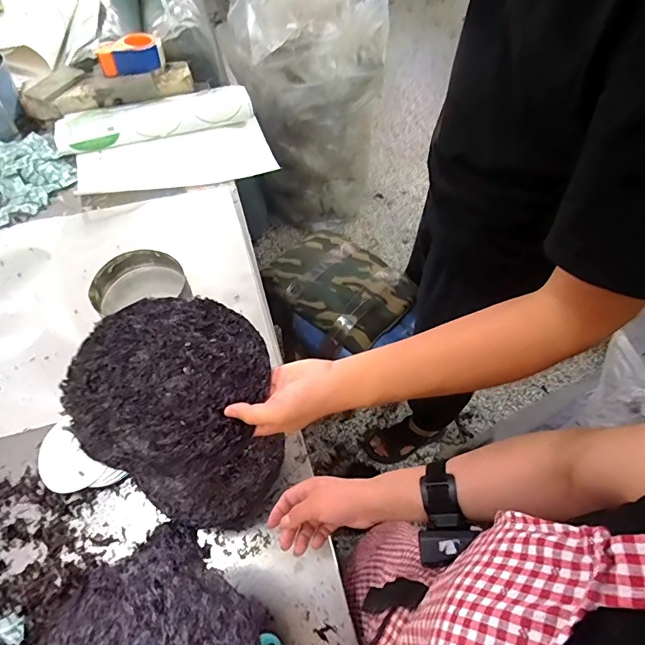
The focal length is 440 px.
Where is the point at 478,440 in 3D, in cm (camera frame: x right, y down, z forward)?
(51.1, 38.7, 142.2)

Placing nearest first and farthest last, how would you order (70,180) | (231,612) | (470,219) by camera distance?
(231,612) → (470,219) → (70,180)

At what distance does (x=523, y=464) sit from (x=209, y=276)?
0.704m

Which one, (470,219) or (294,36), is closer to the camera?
(470,219)

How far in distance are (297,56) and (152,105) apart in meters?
0.504

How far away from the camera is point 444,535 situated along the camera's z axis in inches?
17.34

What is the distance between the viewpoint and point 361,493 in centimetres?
47.5

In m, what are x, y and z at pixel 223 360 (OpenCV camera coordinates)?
(-0.109, 0.042, 0.479)

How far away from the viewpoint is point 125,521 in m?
0.664

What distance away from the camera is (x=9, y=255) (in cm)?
90.6

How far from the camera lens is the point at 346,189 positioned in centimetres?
181.0

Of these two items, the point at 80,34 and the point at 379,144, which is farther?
the point at 379,144

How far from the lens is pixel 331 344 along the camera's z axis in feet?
3.456

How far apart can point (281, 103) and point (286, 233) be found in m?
0.588

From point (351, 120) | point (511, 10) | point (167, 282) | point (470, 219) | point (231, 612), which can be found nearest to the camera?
point (511, 10)

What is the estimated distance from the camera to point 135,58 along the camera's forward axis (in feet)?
3.852

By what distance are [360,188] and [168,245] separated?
1.148 meters

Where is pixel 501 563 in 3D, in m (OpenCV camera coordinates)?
(0.100, 0.134, 0.242)

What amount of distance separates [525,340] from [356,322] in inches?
25.10

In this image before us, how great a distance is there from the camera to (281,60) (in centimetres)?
141.2

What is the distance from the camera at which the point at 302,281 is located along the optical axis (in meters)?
1.110

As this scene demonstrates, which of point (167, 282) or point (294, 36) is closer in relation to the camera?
point (167, 282)

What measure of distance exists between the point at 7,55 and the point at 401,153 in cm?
163.2
